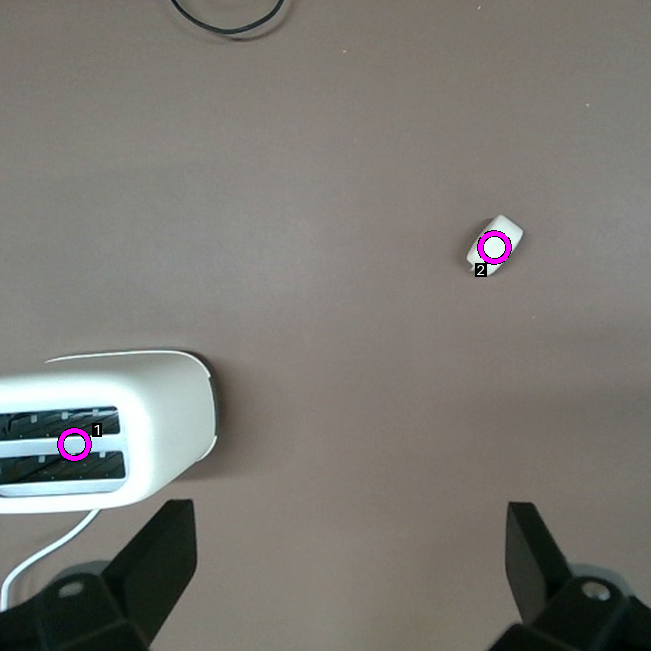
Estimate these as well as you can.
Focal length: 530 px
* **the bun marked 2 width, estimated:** 40mm
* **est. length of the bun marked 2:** 65mm
